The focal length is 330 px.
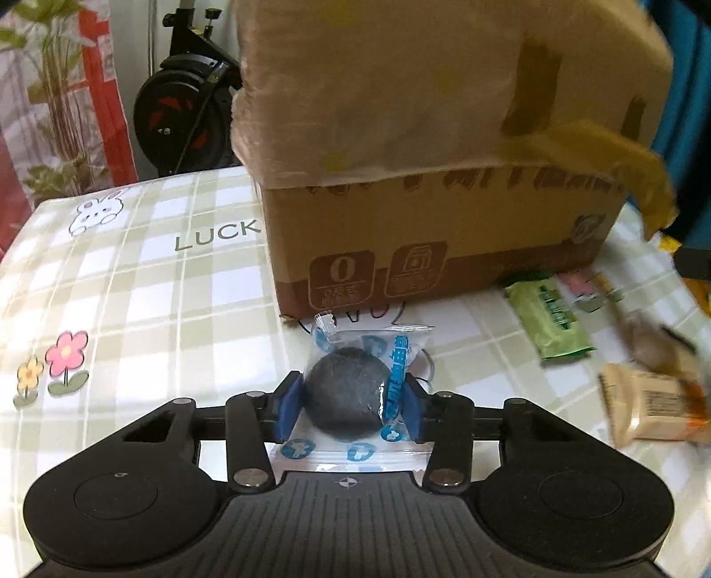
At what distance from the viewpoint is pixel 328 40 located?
0.09m

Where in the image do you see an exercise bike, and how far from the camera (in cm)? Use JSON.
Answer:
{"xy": [187, 111], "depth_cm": 91.4}

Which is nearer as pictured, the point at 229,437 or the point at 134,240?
the point at 229,437

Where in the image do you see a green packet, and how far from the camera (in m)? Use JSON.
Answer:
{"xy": [551, 320], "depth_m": 0.202}

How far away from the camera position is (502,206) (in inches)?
6.81

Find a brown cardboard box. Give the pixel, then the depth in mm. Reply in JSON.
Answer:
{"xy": [445, 231], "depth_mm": 177}

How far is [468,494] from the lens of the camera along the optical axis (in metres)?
0.06

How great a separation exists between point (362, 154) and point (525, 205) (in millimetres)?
112

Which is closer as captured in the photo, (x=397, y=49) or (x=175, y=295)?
(x=397, y=49)

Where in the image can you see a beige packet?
[649,409]

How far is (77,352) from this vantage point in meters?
0.17

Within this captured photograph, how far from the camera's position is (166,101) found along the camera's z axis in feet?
2.90

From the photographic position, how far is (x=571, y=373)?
0.642 feet

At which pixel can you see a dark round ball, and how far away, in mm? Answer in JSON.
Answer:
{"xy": [345, 394], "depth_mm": 137}

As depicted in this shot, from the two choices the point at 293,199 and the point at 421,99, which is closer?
the point at 421,99

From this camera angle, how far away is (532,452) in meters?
0.06

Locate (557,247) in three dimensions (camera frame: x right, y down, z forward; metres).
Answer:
(0.158, -0.043, 0.222)

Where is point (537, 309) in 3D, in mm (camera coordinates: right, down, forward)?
(130, 5, 211)

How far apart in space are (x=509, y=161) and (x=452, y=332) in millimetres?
113

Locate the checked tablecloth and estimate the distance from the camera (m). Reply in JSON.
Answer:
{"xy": [133, 289], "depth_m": 0.213}

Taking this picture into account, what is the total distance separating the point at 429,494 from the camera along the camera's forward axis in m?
0.06

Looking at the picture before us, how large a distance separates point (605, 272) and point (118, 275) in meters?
0.46
